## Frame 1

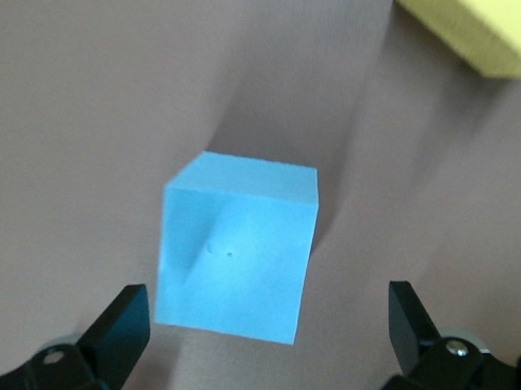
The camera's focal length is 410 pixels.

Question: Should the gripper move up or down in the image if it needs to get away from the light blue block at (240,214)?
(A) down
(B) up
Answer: (A)

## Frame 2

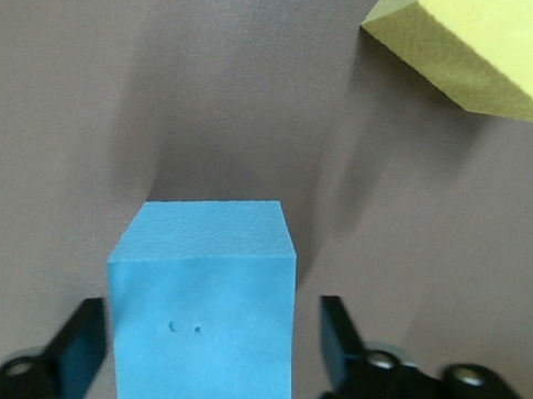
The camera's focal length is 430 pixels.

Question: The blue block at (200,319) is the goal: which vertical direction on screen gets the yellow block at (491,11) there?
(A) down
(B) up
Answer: (A)

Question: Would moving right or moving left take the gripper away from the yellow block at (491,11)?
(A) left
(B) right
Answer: (A)

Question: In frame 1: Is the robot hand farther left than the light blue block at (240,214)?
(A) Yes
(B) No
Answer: (B)

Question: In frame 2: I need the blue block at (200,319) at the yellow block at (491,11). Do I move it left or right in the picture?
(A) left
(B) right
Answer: (B)

